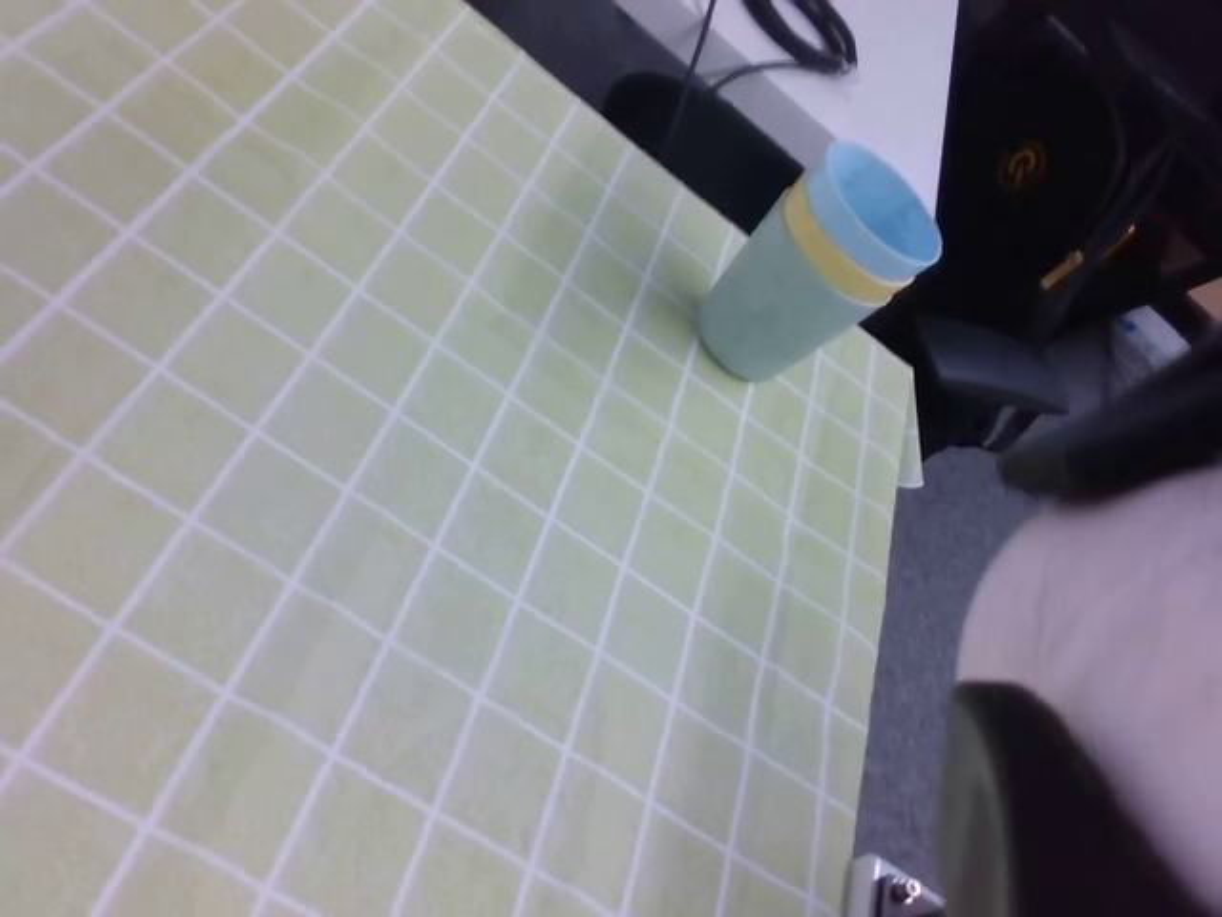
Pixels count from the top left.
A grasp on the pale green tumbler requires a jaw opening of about 6.7 centimetres.
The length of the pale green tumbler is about 12.3 centimetres.
